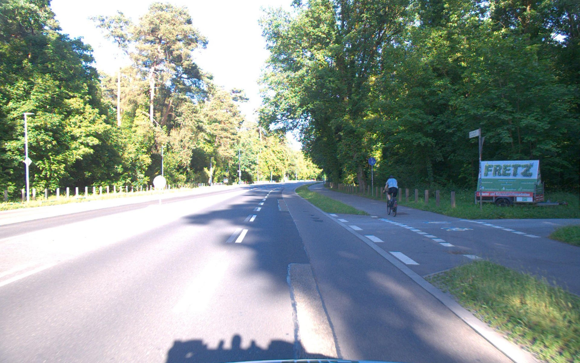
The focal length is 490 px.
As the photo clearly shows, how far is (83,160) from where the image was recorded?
3825cm

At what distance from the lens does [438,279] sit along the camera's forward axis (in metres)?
7.68

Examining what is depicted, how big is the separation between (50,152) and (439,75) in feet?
94.5

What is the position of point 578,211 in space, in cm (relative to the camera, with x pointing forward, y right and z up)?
(1887, 1096, -122)

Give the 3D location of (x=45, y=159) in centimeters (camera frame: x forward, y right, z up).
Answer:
(3693, -1891, 138)

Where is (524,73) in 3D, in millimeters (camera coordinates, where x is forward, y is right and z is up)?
(23384, 11009, 4819)

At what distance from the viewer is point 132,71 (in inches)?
2124

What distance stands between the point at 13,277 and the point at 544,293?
25.2ft

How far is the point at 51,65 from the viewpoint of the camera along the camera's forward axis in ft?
120

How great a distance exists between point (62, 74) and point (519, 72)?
103 ft

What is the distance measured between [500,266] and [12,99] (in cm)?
3445

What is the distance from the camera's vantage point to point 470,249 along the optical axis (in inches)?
439

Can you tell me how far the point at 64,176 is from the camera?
122 feet

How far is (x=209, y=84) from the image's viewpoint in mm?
67253

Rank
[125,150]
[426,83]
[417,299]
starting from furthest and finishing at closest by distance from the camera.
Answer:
[125,150]
[426,83]
[417,299]

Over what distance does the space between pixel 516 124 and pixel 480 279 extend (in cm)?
1824

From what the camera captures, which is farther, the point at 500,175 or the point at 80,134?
the point at 80,134

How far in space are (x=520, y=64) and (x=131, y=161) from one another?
3810cm

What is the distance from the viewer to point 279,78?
145ft

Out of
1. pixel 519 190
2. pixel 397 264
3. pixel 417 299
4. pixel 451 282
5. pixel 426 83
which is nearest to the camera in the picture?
pixel 417 299

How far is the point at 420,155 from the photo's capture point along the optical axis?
3297cm

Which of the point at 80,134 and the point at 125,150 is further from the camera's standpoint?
the point at 125,150

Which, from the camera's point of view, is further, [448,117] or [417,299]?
[448,117]
